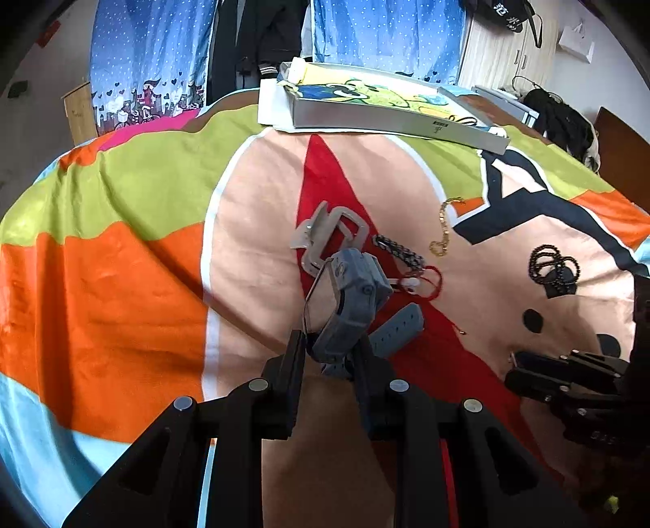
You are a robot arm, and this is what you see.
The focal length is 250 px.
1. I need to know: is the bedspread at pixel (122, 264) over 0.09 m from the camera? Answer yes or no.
yes
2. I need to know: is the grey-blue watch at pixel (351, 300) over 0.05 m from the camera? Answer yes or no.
yes
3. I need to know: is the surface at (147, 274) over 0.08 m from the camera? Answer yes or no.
yes
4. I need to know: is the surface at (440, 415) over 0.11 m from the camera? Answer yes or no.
no
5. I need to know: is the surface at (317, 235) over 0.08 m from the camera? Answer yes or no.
yes
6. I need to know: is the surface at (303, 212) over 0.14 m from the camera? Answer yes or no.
yes
